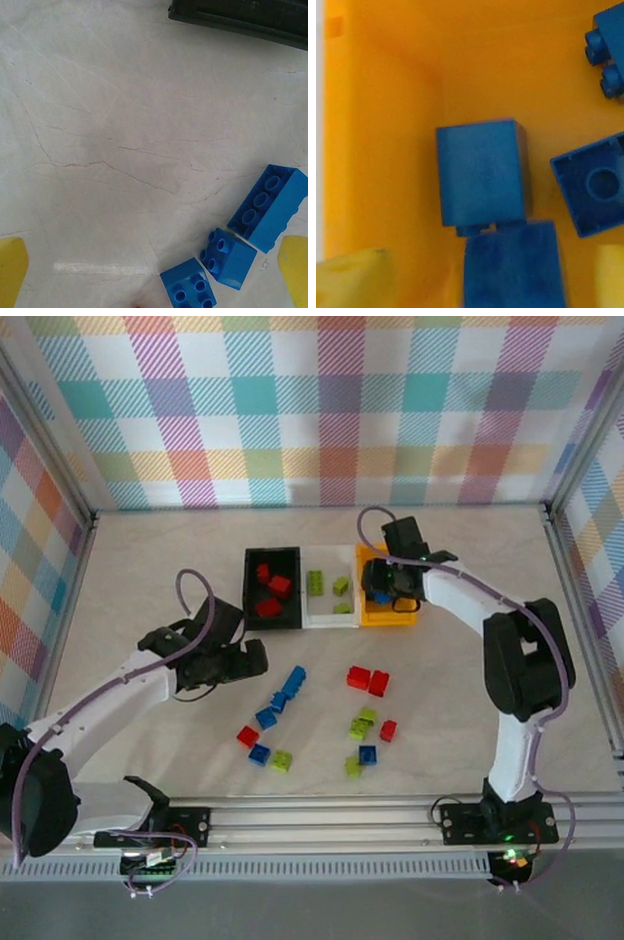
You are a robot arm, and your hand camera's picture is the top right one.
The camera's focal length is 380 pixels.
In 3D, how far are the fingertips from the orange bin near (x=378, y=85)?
6.9 cm
